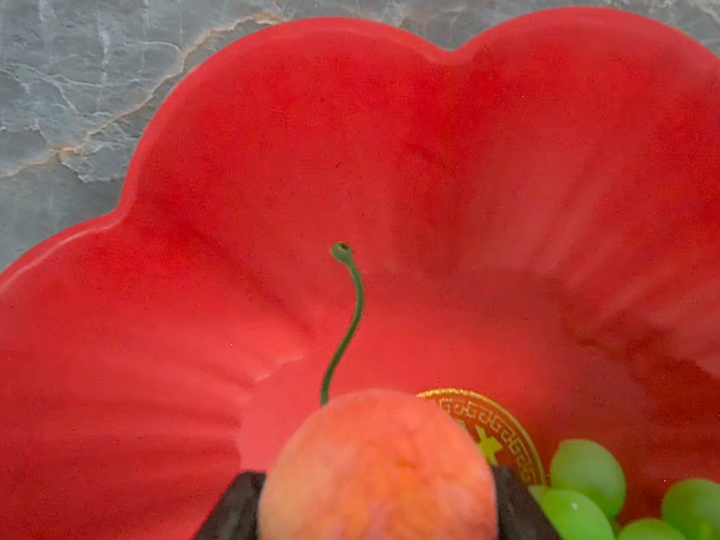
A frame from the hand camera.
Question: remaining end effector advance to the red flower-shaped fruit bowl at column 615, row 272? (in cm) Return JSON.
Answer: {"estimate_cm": 6.4}

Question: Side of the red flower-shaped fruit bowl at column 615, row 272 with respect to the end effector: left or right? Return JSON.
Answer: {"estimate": "right"}

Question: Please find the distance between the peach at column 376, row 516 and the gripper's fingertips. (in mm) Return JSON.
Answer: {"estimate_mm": 25}

